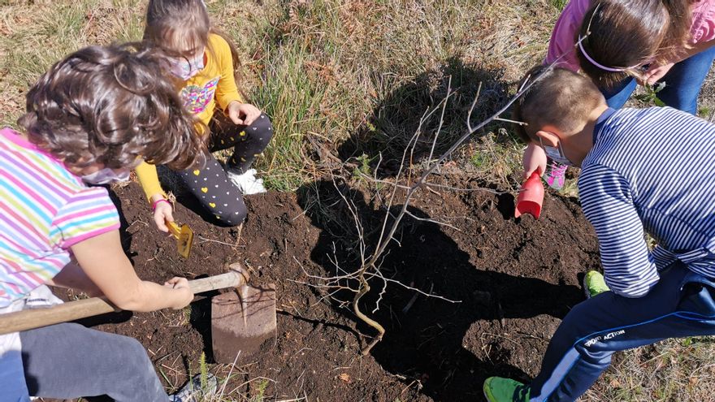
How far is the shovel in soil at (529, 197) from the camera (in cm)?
247.5
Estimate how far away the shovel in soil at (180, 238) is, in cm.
211.3
